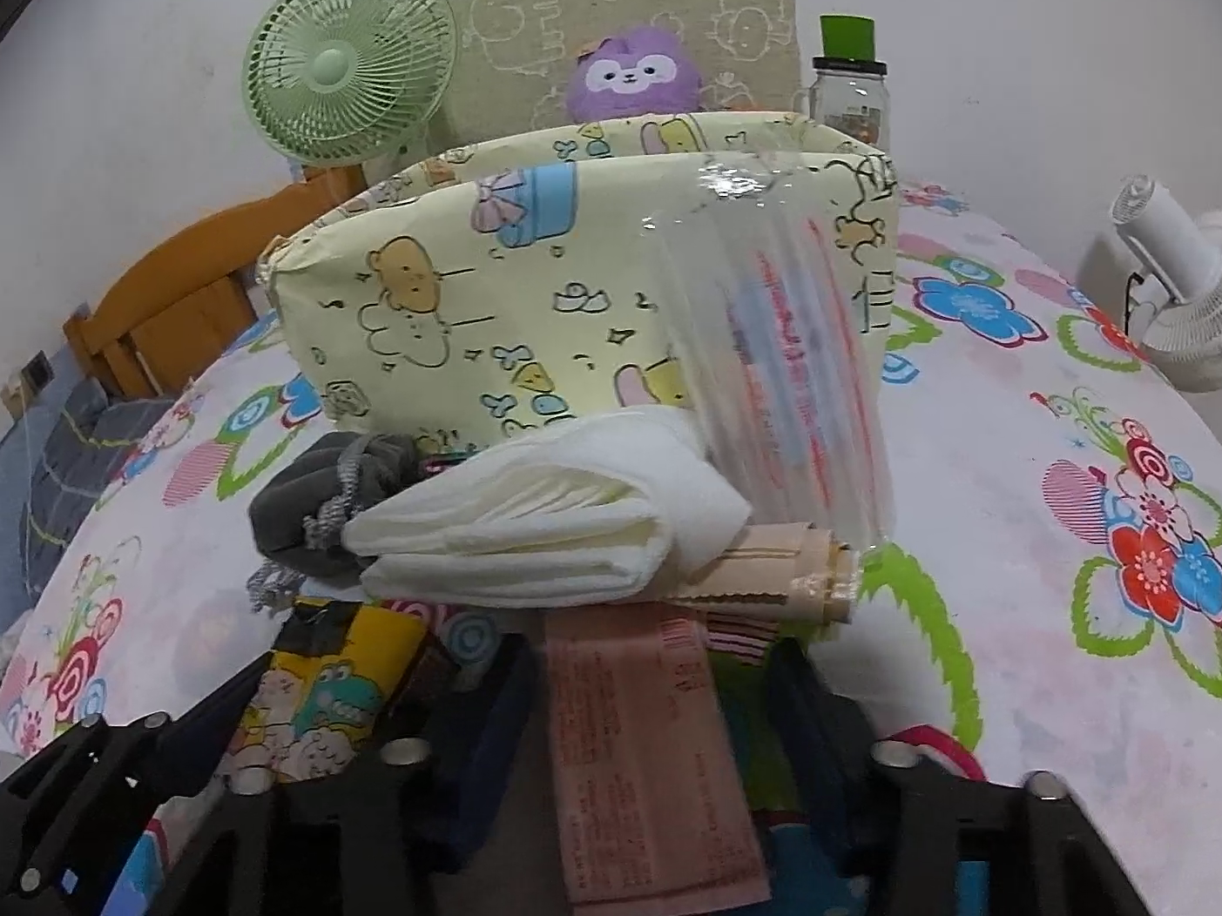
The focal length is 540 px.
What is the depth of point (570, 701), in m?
0.115
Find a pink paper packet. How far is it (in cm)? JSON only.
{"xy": [656, 772], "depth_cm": 10.1}
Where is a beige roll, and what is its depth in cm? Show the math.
Location: (786, 572)
Endpoints: (753, 620), (764, 525)
Size in the image = √((764 − 753)² + (620 − 525)²) = 96 px
Actual size ≈ 2.0 cm
Distance = focal length × actual size ÷ size in the image = 540 × 2.0 ÷ 96 = 11.2 cm
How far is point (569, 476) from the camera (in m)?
0.088
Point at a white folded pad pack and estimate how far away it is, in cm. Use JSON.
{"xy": [551, 520], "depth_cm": 8.6}
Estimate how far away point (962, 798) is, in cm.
6.5
